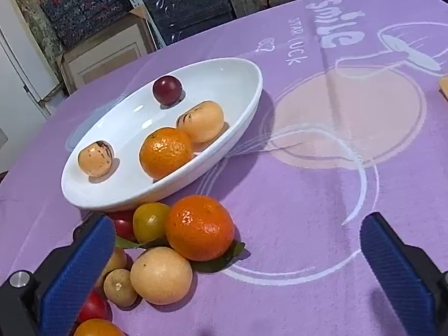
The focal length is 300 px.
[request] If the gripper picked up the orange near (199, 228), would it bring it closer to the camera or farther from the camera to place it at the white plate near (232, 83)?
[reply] farther
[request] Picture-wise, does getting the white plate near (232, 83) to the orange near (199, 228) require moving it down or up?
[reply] down
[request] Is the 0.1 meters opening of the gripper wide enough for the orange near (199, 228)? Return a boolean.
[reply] true
